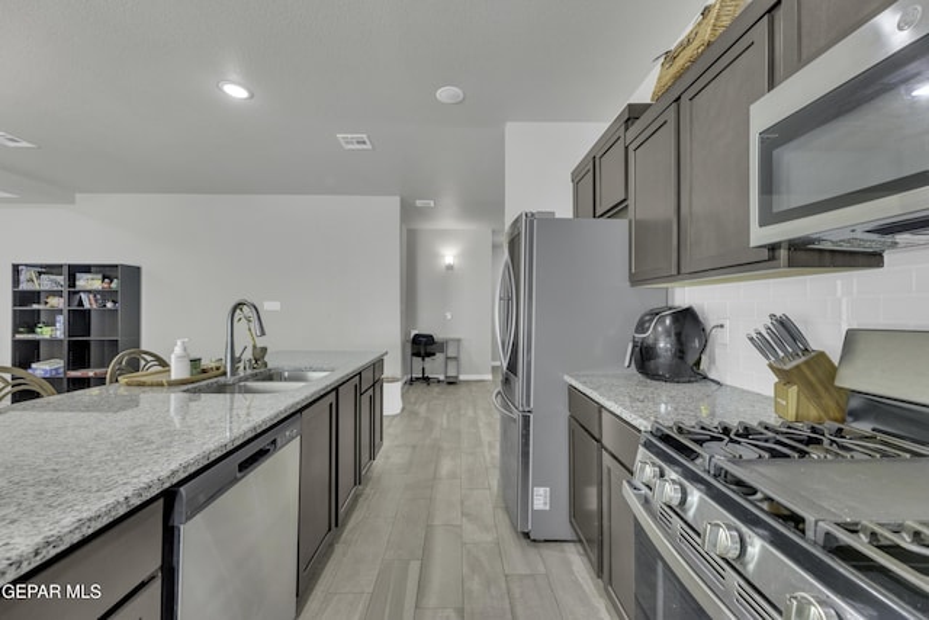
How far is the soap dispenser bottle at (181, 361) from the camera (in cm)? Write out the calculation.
Opposite edges: (180, 339), (179, 379)
Physical span ~ 18.7 cm
Apparent span = sqrt((180 - 179)**2 + (379 - 339)**2) = 40 px
Focal length ~ 400 px
Distance = focal length * physical span / apparent span = 400 * 18.7 / 40 = 187.0 cm
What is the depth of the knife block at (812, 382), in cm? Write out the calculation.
Opposite edges: (805, 354), (842, 422)
Physical span ~ 23.9 cm
Apparent span = sqrt((842 - 805)**2 + (422 - 354)**2) = 77 px
Distance = focal length * physical span / apparent span = 400 * 23.9 / 77 = 124.2 cm
